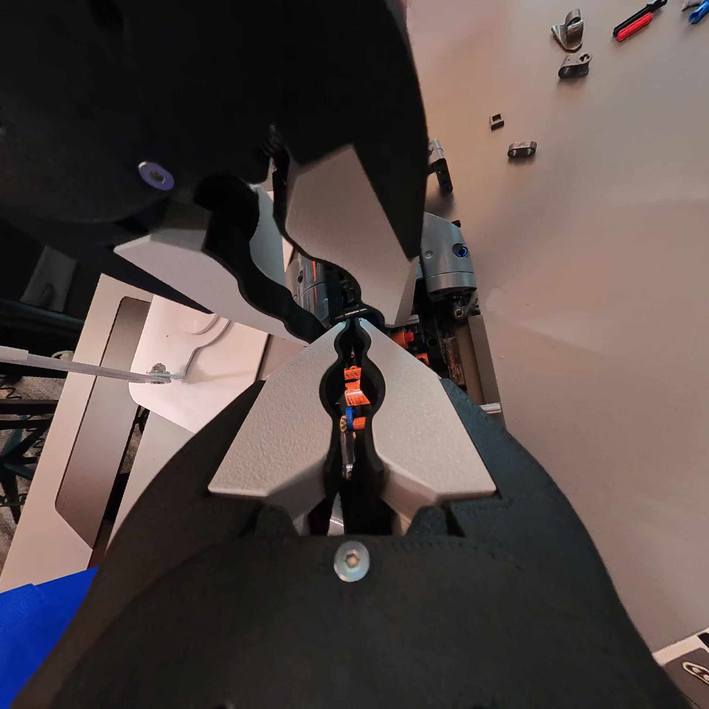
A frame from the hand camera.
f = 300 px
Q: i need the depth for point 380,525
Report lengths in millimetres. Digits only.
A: 150
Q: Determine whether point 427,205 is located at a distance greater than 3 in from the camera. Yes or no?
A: Yes.
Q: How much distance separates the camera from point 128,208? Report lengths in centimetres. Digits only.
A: 6.3
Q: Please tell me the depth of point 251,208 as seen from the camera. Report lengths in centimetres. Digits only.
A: 10.9
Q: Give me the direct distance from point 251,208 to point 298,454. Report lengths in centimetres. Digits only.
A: 8.9
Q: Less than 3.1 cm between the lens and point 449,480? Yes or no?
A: No.
